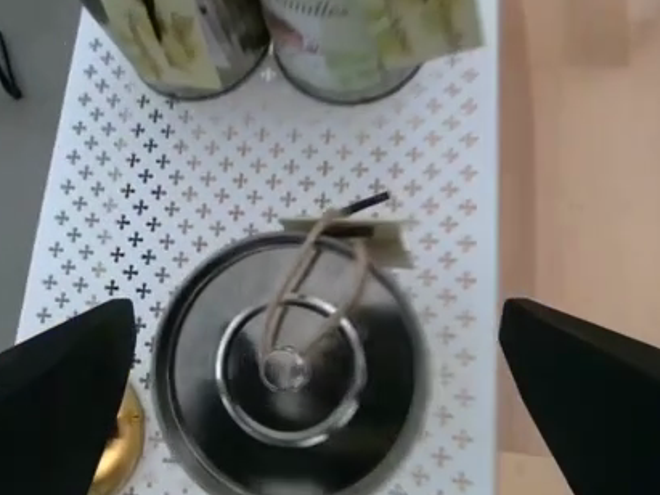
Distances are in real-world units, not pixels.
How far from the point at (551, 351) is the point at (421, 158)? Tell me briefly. Roughly 157 millimetres.
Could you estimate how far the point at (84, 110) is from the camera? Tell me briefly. About 256 millimetres.
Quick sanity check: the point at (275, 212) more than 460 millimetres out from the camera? no
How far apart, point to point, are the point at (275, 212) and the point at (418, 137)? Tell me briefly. roughly 74 millimetres
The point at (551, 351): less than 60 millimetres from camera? no
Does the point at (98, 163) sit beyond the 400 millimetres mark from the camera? no
